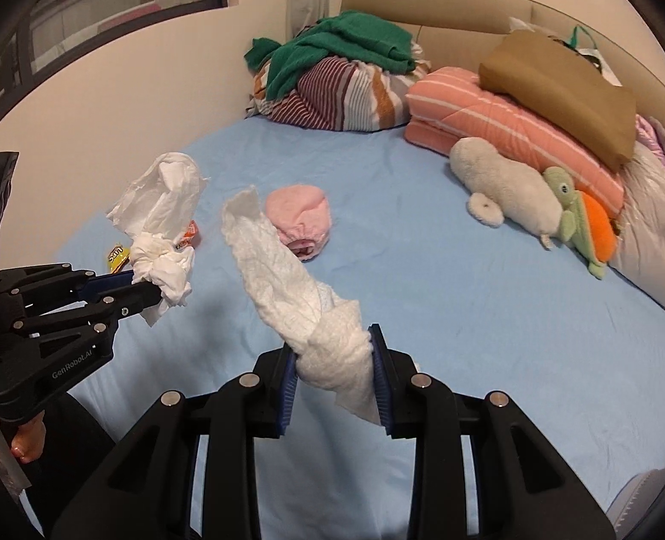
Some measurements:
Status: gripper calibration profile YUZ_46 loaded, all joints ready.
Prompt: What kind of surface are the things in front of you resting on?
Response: They are resting on a bed covered with a light blue sheet.

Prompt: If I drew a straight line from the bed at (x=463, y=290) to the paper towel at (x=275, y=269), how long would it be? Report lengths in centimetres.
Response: Around 32.0 cm, point to point.

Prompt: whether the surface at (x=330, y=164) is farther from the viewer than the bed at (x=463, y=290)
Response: Yes

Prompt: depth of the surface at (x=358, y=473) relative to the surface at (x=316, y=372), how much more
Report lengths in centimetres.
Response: Depth difference is 11.3 cm.

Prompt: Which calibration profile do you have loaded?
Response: Profile YUZ_46.

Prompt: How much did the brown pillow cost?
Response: I can't tell what the brown pillow cost from a photo.

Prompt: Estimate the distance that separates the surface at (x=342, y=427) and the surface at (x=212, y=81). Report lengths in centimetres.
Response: roughly 102.8 cm

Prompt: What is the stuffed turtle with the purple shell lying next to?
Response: Its shell is orange; it's beside a grey plush toy.

